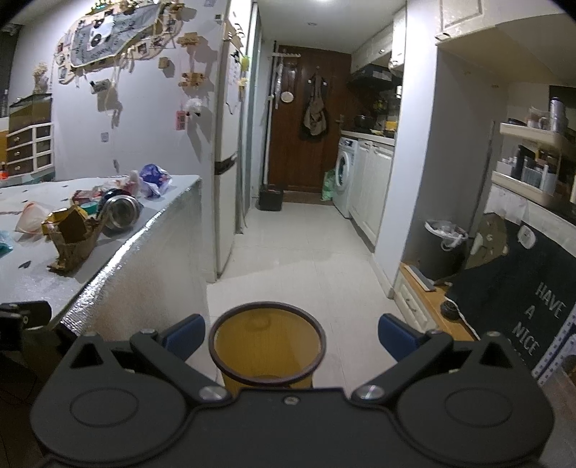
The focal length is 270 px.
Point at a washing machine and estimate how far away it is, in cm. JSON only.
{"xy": [346, 147], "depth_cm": 271.1}
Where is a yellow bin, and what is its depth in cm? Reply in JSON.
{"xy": [266, 345], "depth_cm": 68.7}
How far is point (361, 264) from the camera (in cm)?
195.3
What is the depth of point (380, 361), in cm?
112.8
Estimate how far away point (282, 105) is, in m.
2.967
